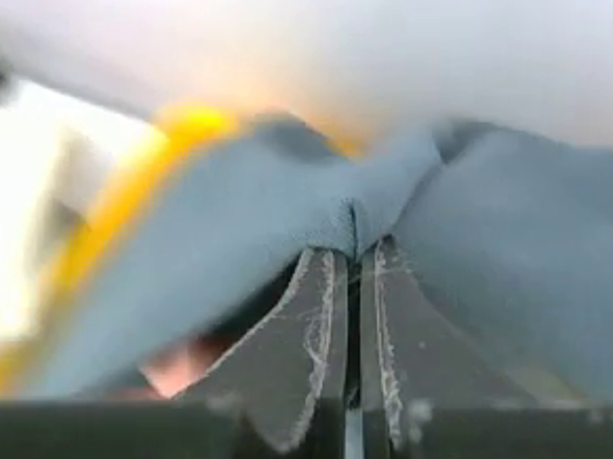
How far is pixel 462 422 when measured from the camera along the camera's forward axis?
0.113ft

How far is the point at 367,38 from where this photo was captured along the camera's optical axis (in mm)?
386

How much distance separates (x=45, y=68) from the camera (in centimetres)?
66.6

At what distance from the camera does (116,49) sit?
558mm

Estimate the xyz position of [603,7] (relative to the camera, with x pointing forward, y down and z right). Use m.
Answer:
(0.286, -0.081, 0.108)

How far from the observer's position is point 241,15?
0.432 metres

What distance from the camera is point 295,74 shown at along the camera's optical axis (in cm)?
45.0

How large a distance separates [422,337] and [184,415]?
6.5 centimetres

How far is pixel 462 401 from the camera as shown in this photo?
0.079m

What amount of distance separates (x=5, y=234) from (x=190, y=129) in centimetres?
12.9

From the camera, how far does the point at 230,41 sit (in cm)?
46.2

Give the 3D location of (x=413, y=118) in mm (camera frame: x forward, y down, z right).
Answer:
(420, -57, 56)

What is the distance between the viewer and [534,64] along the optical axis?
0.333 metres

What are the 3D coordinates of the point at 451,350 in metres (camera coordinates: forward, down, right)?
(0.094, 0.013, 0.016)
